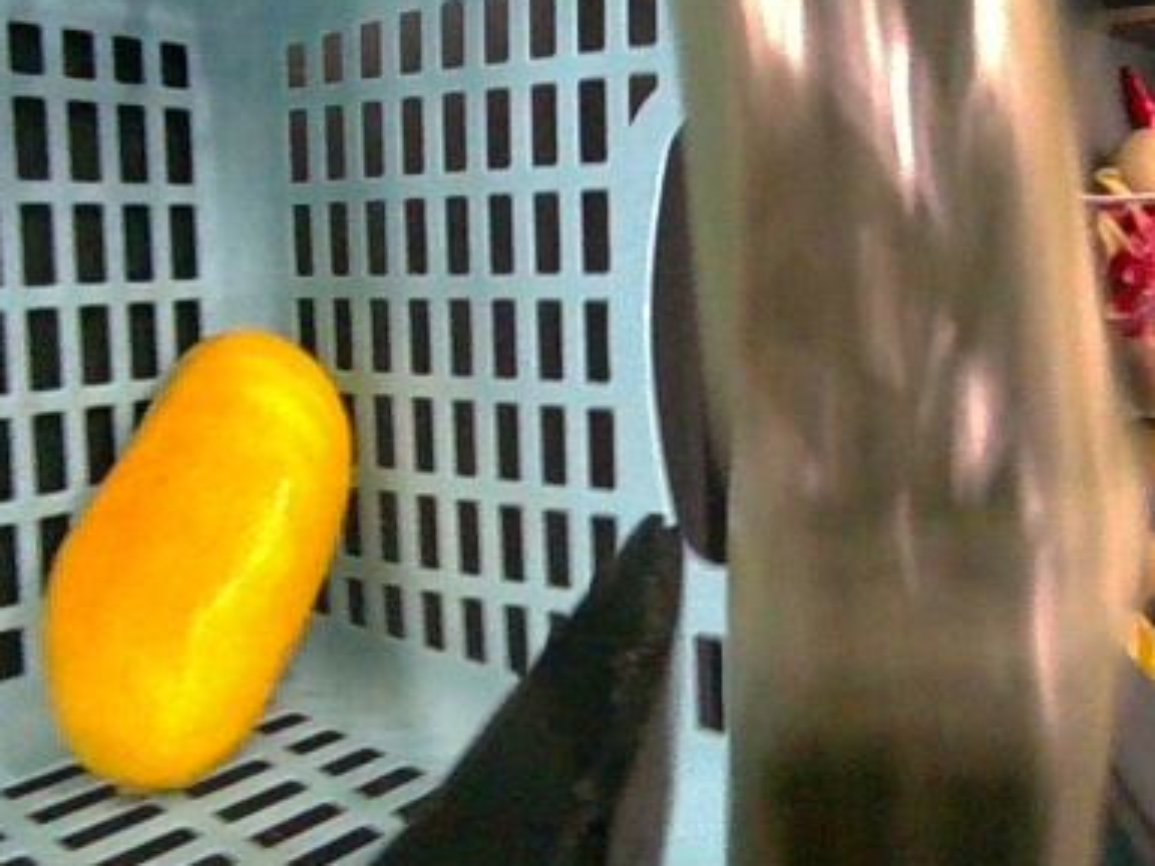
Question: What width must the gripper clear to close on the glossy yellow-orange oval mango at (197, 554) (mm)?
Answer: 60 millimeters

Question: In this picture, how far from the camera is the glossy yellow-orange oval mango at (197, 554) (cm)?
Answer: 29.1 centimeters

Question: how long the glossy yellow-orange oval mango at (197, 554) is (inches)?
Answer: 4.5 inches

